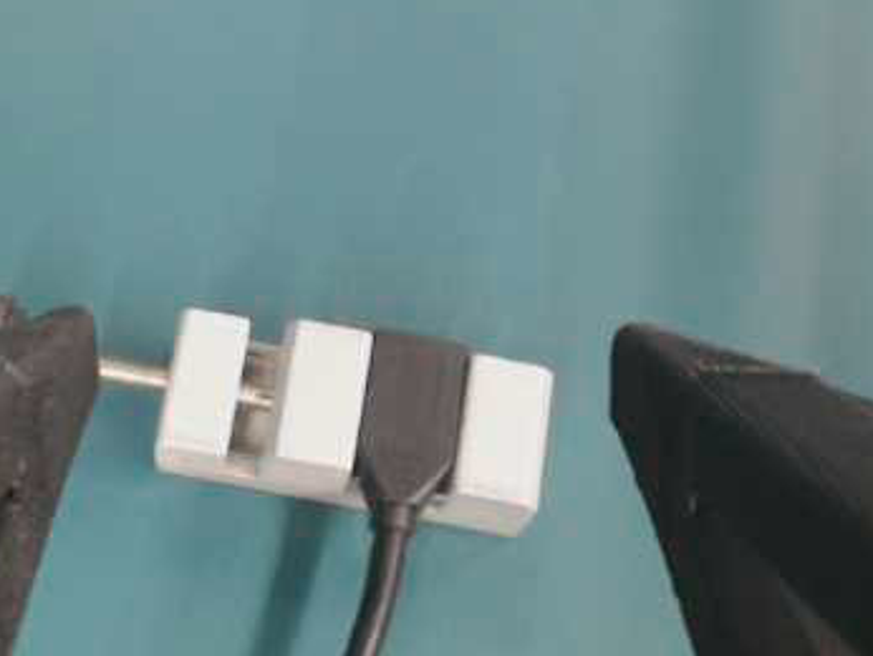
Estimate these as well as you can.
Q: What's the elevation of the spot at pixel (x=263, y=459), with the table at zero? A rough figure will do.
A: 2 cm
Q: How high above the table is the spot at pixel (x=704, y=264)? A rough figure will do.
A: 0 cm
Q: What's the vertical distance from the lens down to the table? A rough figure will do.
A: 28 cm
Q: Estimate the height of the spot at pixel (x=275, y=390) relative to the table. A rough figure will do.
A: 2 cm
